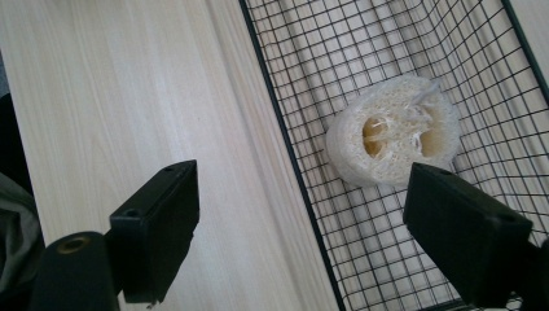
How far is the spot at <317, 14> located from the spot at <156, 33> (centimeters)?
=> around 15.3 centimeters
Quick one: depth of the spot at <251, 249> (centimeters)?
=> around 23.9 centimeters
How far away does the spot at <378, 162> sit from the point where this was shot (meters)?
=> around 0.159 meters
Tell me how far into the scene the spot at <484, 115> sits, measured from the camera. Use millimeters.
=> around 229 millimeters
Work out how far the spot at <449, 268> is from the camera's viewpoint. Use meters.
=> around 0.076 meters
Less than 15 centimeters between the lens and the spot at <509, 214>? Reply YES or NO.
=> YES
